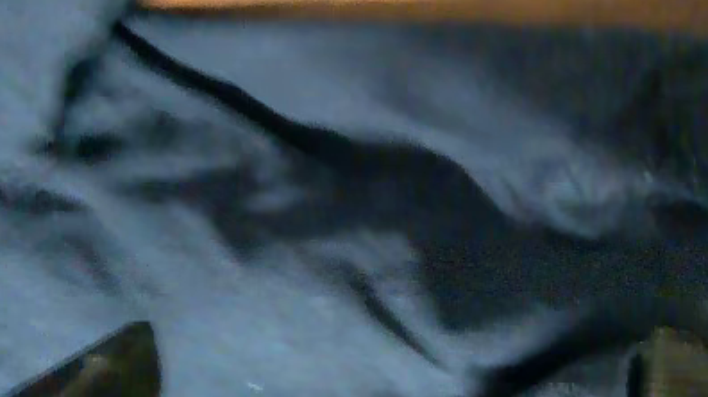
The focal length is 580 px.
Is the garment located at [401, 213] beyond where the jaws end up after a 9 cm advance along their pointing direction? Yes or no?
no
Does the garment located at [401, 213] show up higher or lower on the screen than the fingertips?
higher
